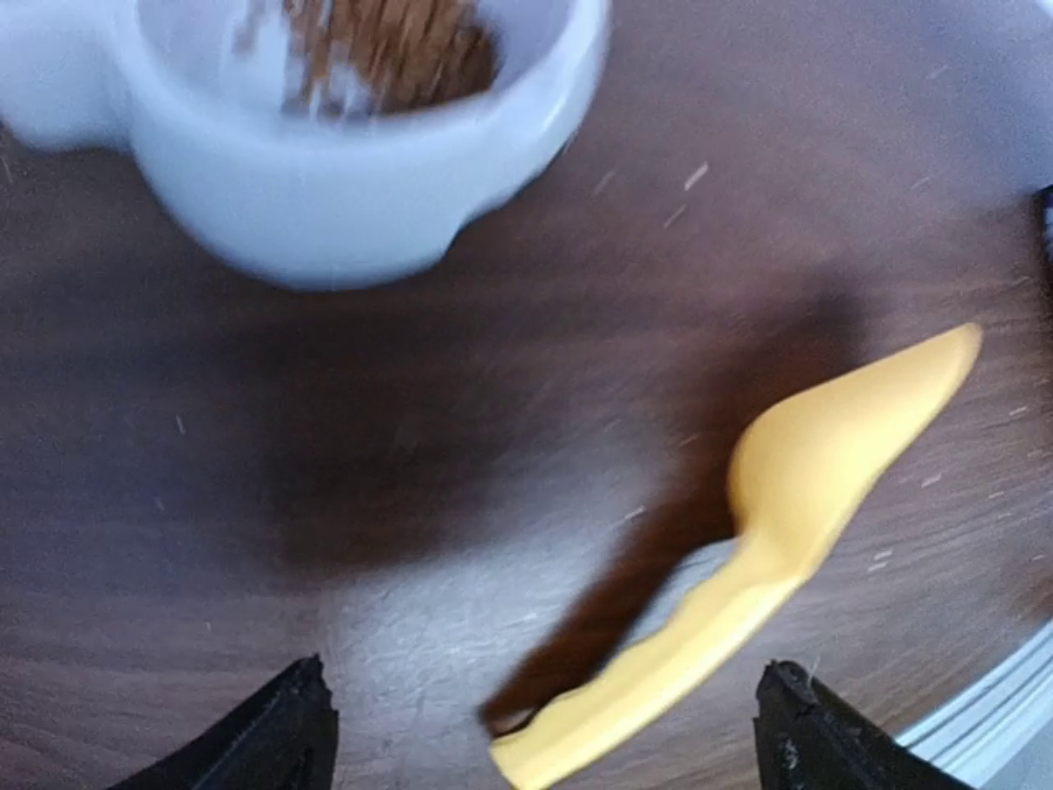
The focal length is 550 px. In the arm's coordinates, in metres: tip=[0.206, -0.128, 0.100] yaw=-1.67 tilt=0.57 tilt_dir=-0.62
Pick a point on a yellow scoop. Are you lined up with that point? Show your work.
Yellow scoop: pixel (816, 451)
Where the gripper would land: (468, 591)
Offset right in the picture: about 0.104 m
Offset up in the picture: about 0.045 m
Picture right, in the arm's axes = (cos(yaw), sin(yaw)) = (cos(-1.67), sin(-1.67)) = (-0.099, -0.995)
Picture up, in the arm's axes = (-sin(yaw), cos(yaw)) = (0.995, -0.099)
Move = offset right * picture right + offset up * picture up = 0.104 * (-0.099, -0.995) + 0.045 * (0.995, -0.099) = (0.034, -0.108) m
Goal = tip + move = (0.206, -0.128) + (0.034, -0.108) = (0.240, -0.236) m
Distance to move = sqrt(0.034^2 + (-0.108)^2) = 0.113 m
Lined up (within 0.02 m)? 0.113 >= 0.02, so no
